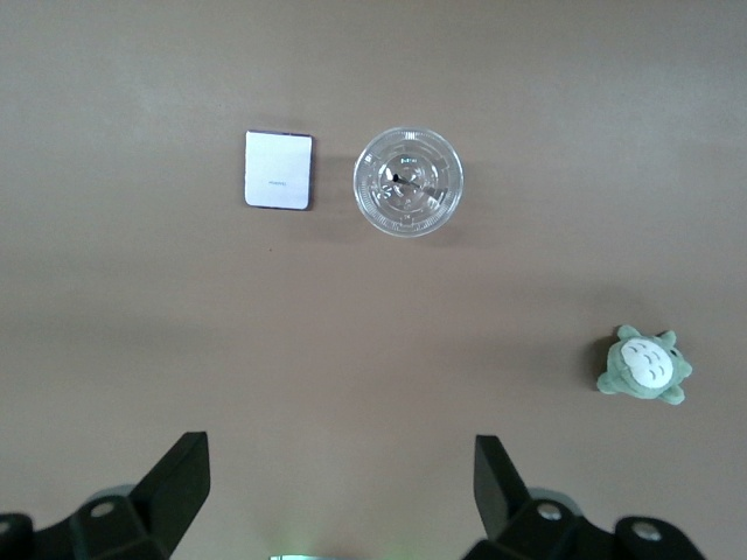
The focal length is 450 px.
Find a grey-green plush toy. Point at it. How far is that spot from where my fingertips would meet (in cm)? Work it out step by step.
Where the fingertips would meet: pixel (346, 446), depth ≈ 16.4 cm
Grey-green plush toy: pixel (647, 368), depth ≈ 53.2 cm
Ahead = object depth - fingertip depth = 53.2 - 16.4 = 36.8 cm
Right of the fingertips ≈ 33.2 cm
Down from the fingertips ≈ 4.3 cm
Distance = sqrt(ahead^2 + right^2 + down^2) = sqrt(36.8^2 + 33.2^2 + 4.3^2) = 49.7 cm
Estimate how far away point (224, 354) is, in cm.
59.5
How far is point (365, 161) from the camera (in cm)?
40.3
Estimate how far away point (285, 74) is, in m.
0.52
